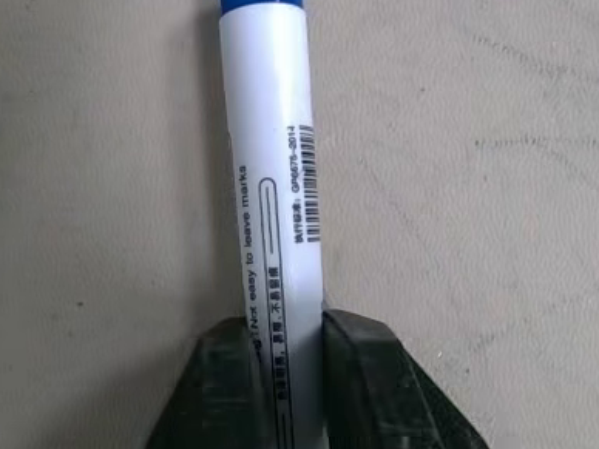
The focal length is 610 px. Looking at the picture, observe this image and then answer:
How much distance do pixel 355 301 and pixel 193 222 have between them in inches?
1.23

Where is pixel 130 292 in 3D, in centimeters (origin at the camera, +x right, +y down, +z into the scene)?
(-2.9, 1.2, 10.3)

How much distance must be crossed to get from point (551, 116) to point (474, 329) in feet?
0.129

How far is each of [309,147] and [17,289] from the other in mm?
56

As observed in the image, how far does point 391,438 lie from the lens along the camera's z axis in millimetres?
67

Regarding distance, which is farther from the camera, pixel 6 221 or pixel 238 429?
pixel 6 221

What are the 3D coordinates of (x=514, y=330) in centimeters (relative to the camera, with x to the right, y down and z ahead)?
(3.7, 1.9, 11.0)

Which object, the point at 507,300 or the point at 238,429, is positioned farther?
the point at 507,300

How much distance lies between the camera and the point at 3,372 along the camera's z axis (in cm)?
10.2

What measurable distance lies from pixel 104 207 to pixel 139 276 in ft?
0.044

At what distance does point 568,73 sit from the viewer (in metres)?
0.112

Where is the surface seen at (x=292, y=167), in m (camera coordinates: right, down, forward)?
(-0.001, -0.009, 0.094)

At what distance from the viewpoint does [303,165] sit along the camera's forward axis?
0.312 ft

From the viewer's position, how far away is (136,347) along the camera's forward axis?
0.337ft

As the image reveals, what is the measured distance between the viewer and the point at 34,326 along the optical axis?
102 millimetres

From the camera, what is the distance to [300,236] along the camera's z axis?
0.094 metres

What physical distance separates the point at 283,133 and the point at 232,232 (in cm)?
2.1

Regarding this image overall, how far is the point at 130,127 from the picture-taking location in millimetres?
103

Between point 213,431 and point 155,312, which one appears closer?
point 213,431

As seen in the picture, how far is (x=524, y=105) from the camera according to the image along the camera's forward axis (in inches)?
4.39

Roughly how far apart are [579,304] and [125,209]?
0.081 m
